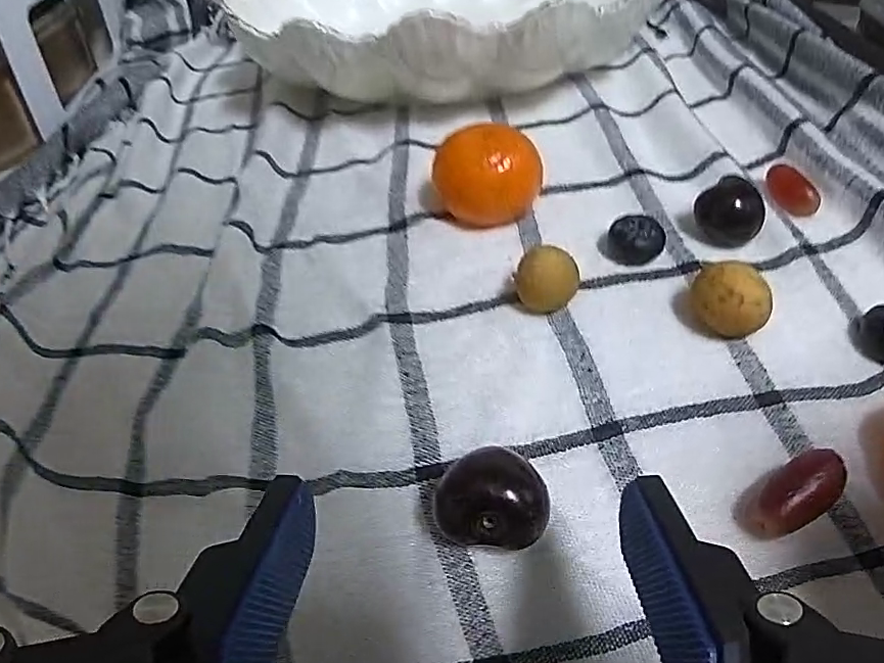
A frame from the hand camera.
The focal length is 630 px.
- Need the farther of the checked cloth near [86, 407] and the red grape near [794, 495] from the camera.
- The checked cloth.
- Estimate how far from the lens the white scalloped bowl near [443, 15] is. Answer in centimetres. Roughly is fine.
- 25cm.
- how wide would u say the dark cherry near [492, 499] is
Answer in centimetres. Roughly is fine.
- 3cm.
